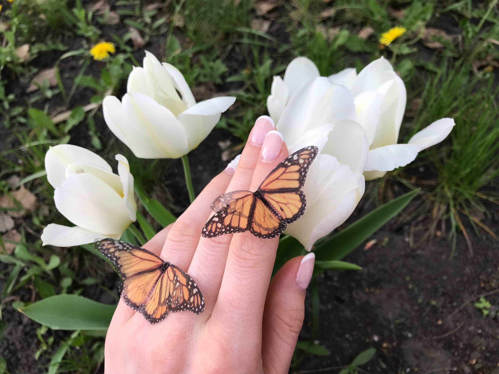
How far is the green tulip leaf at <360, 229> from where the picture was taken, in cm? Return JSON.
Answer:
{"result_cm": 25.5}
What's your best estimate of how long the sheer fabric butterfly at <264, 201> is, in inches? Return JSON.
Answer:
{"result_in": 2.3}
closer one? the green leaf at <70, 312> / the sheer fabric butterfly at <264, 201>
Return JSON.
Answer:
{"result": "sheer fabric butterfly"}
